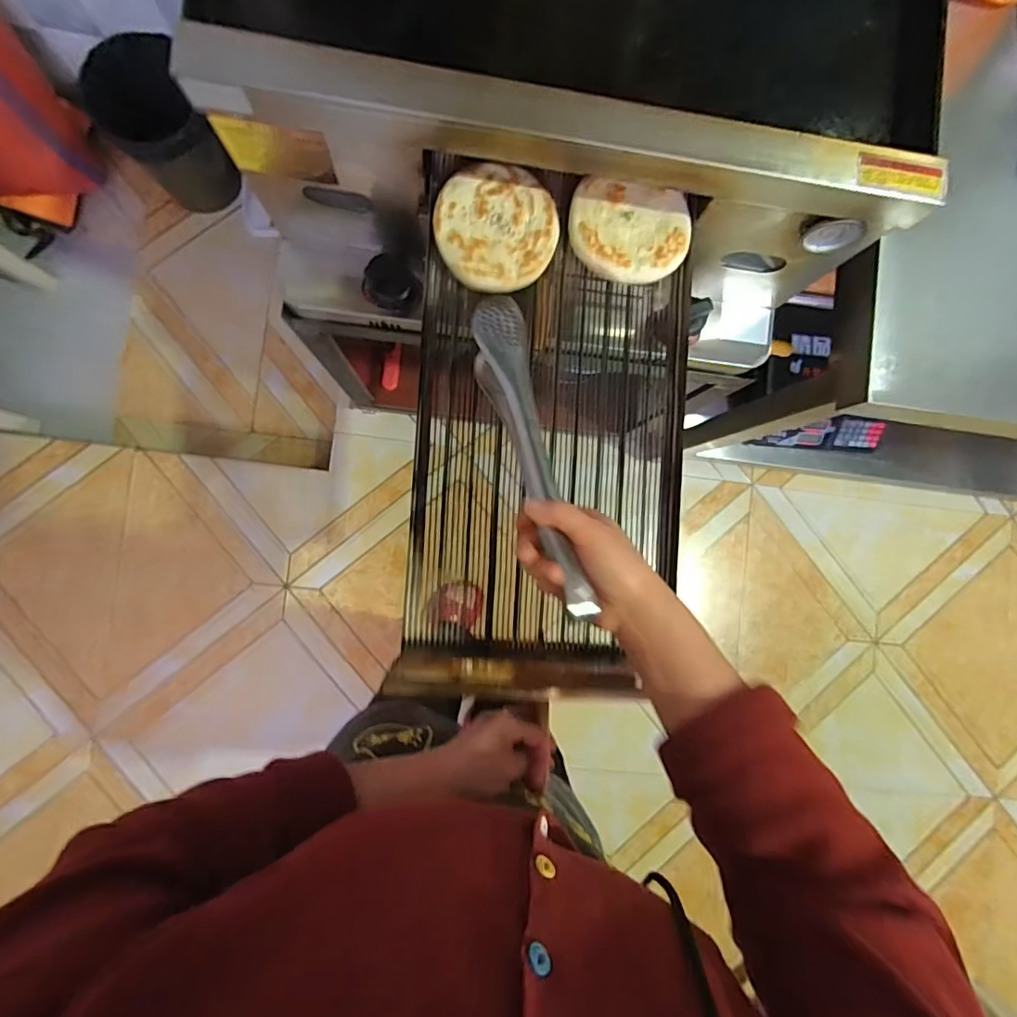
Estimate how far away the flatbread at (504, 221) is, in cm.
51.6
